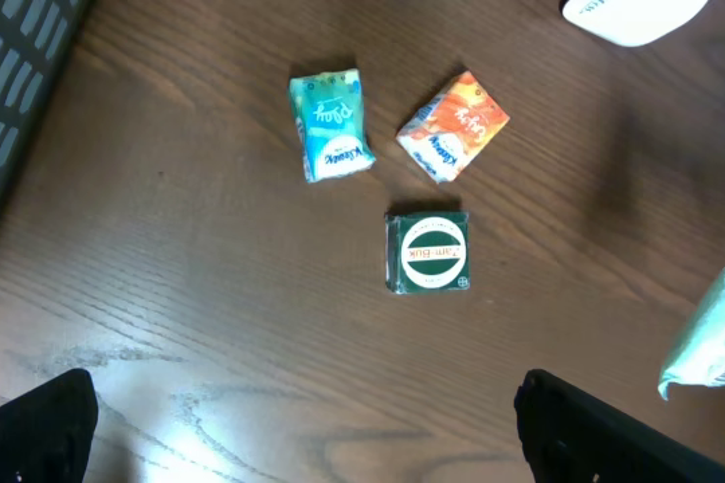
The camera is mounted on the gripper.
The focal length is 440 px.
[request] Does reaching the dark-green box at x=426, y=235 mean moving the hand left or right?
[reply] right
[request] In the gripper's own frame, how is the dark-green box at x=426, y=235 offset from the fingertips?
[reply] right by 9.6 centimetres, down by 7.3 centimetres, forward by 23.7 centimetres
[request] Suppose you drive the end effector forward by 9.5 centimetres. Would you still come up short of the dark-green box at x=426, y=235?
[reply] yes
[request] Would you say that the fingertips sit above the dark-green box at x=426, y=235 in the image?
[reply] no
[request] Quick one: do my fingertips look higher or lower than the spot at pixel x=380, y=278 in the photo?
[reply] lower
